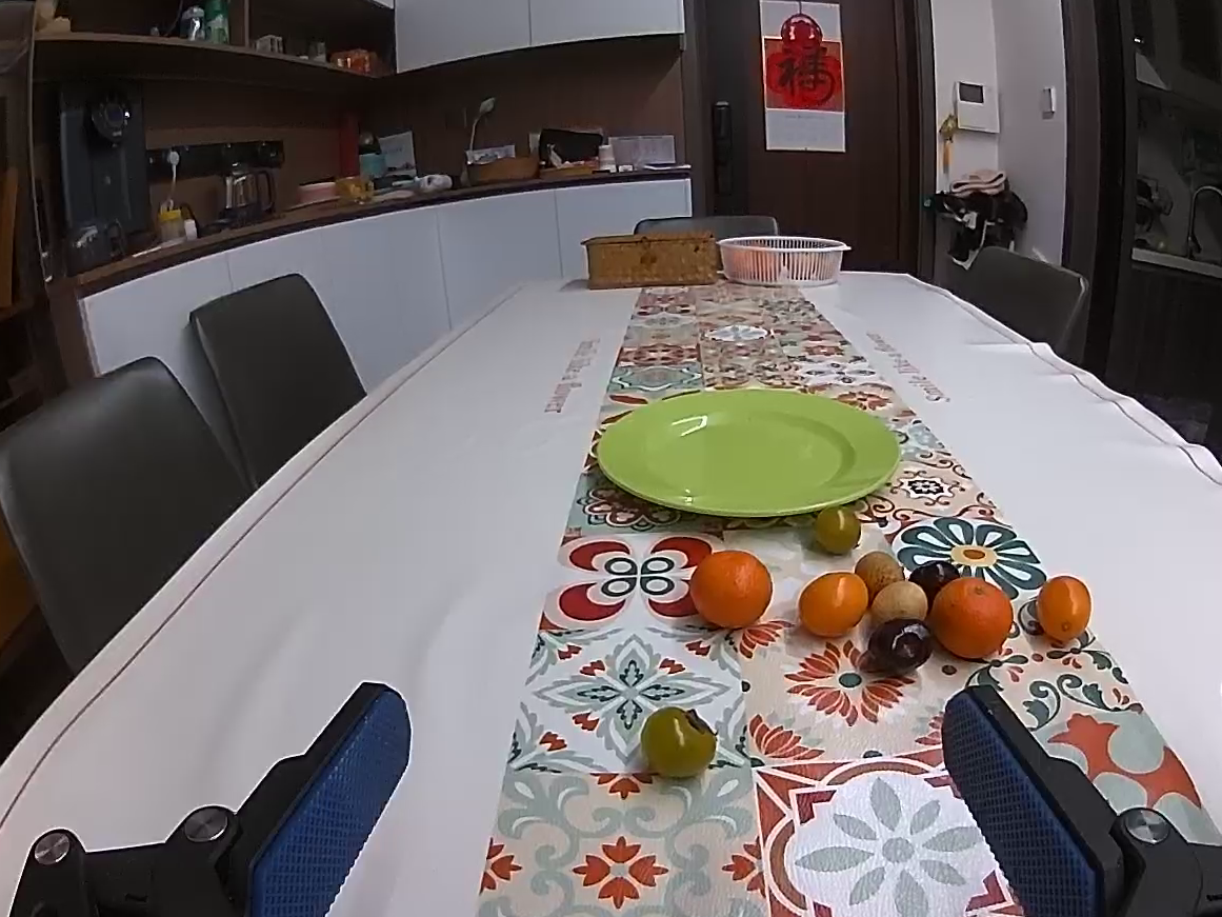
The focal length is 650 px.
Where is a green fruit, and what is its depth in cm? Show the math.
Pixel: (679, 740)
Opposite edges: (640, 743), (717, 743)
Apparent size = 717 - 640 = 77 px
True size ≈ 2.9 cm
Depth = focal length × true size / apparent size = 650 × 2.9 / 77 = 24.5 cm
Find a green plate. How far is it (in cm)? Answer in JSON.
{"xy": [749, 451], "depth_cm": 49.3}
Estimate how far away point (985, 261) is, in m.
1.026
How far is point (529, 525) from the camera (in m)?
0.420
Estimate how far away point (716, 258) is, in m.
1.209
